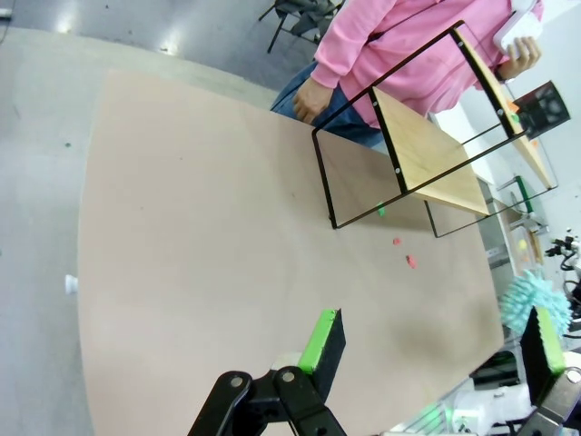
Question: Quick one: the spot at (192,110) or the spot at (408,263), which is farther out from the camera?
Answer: the spot at (408,263)

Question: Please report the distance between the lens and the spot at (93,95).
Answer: approximately 1.185 m

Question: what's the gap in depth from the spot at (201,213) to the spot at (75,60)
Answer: approximately 0.653 m

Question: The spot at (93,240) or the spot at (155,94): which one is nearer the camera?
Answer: the spot at (93,240)

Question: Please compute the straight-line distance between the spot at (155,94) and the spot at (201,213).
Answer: approximately 0.231 m

